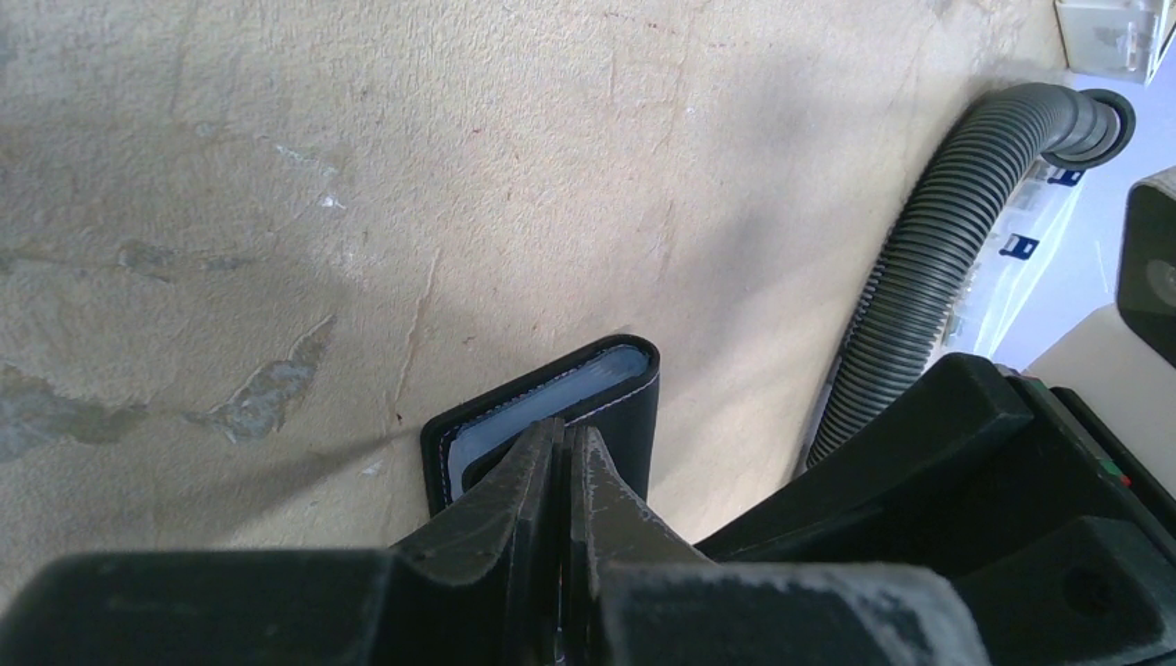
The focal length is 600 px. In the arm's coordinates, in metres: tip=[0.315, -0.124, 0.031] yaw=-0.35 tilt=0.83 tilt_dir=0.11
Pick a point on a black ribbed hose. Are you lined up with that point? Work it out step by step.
Black ribbed hose: at (1039, 118)
Going straight down, the gripper lands at: (513, 399)
Error right in the image ~ 0.379 m
Error up in the image ~ 0.036 m
Image right, in the arm's axes = (cos(yaw), sin(yaw)) = (cos(-0.35), sin(-0.35)) = (0.939, -0.343)
Image up, in the arm's axes = (-sin(yaw), cos(yaw)) = (0.343, 0.939)
Move = error right * image right + error up * image up = 0.379 * (0.939, -0.343) + 0.036 * (0.343, 0.939) = (0.368, -0.096) m
New position = tip + move = (0.315, -0.124) + (0.368, -0.096) = (0.683, -0.220) m
Length of the move = sqrt(0.368**2 + (-0.096)**2) = 0.380 m
Lined up (within 0.02 m)? 0.380 >= 0.02, so no
